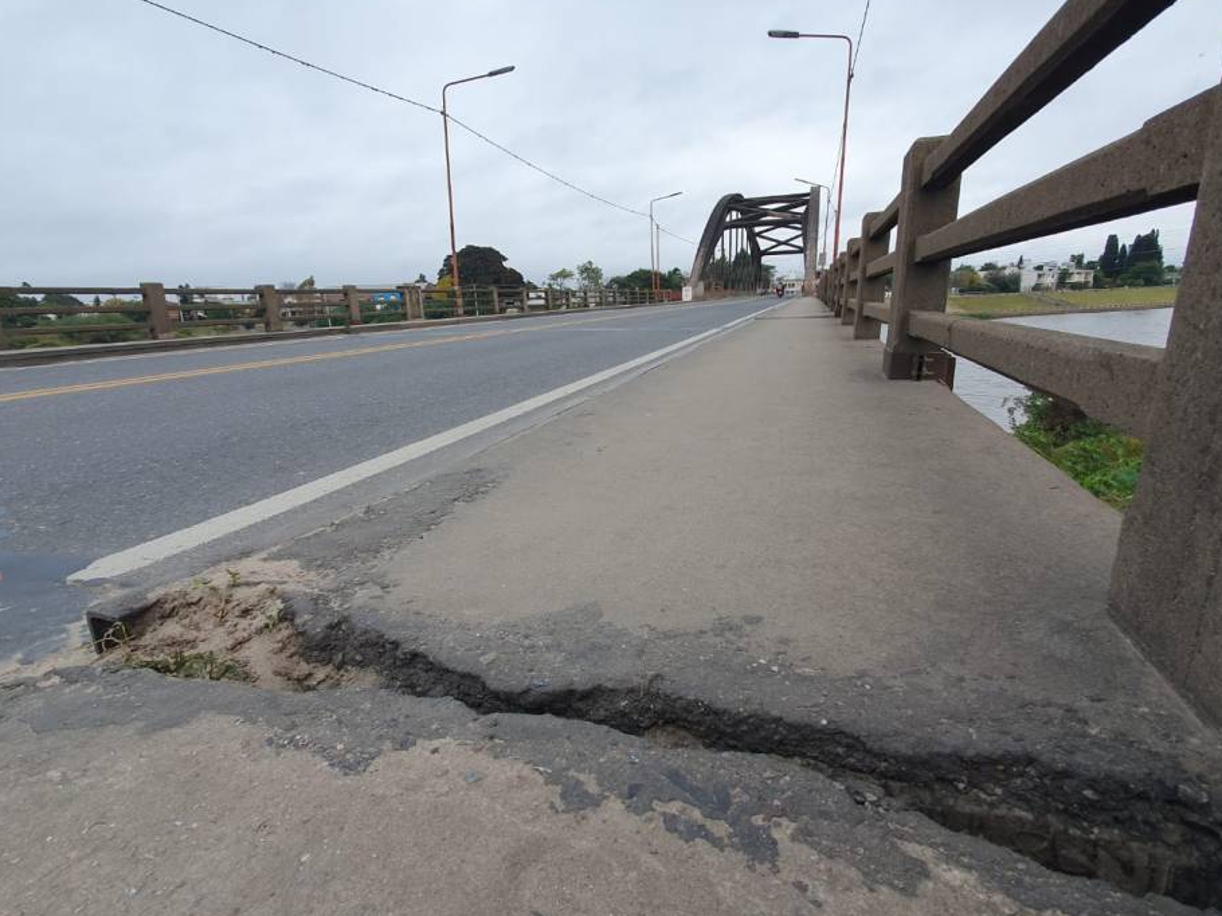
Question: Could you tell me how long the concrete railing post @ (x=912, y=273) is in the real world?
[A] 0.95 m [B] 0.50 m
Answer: A

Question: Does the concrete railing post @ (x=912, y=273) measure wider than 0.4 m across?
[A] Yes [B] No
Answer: B

